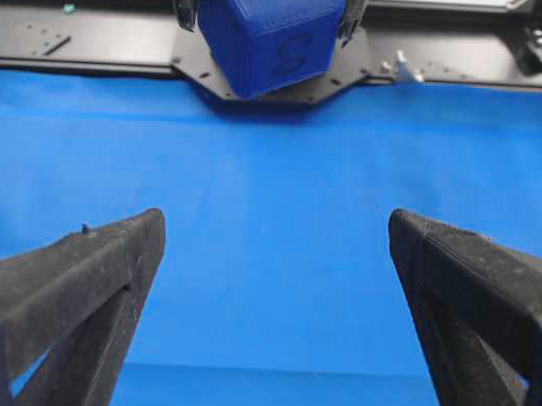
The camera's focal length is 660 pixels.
How much distance separates the camera from the blue block at pixel 268,19?
A) 4.8 inches B) 15.7 inches C) 8.7 inches
Answer:
B
Please determine whether the black frame rail at pixel 48,49 is closer to the camera than the point at 140,175.
A) No B) Yes
Answer:
A
Is the point at 102,31 nearer to the point the photo was taken from than the point at 214,106?
A) No B) Yes
Answer:
A
